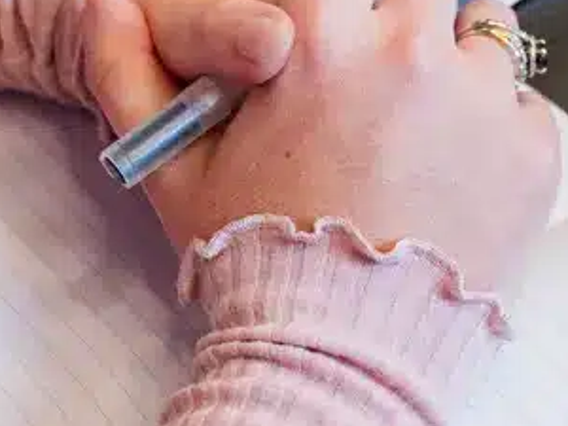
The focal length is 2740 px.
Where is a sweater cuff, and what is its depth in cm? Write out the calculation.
Location: (347, 307)
Edge pixels: (184, 254), (495, 353)
Size in pixels = √((495 - 184)² + (353 - 254)²) = 326 px
Real size ≈ 8.2 cm
Depth = focal length · real size / size in pixels = 2740 · 8.2 / 326 = 68.9 cm
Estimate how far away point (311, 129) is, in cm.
71.2
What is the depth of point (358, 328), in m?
0.69
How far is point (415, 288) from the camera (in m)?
0.69
